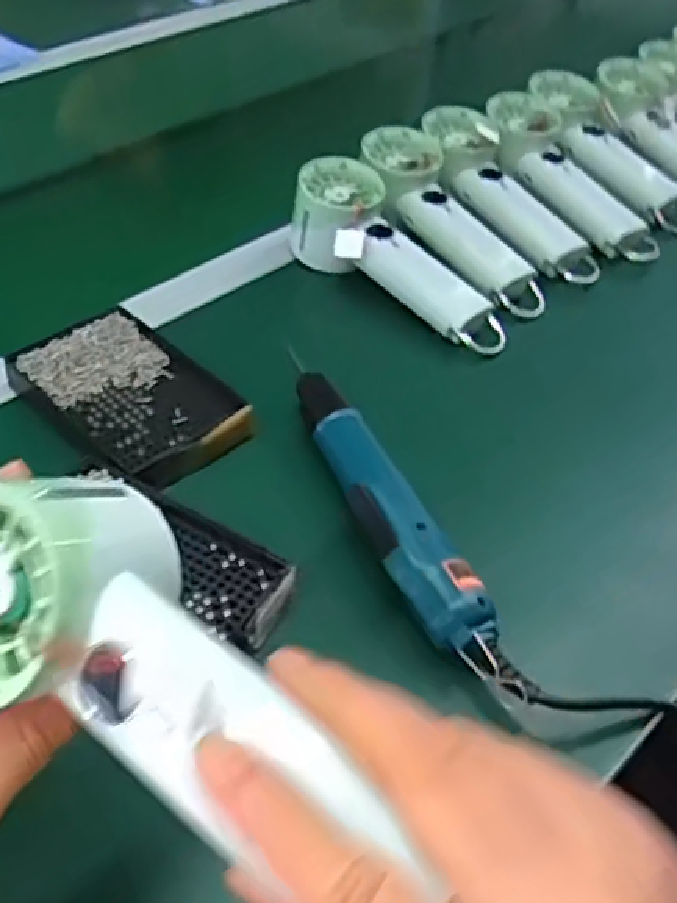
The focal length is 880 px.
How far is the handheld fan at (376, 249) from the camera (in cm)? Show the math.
Edges: (291, 217), (504, 329)
Physical span ≈ 17.3 cm
Span in the image = √((504 - 291)² + (329 - 217)²) = 241 px
Depth = focal length × physical span / span in the image = 880 × 17.3 / 241 = 63.2 cm
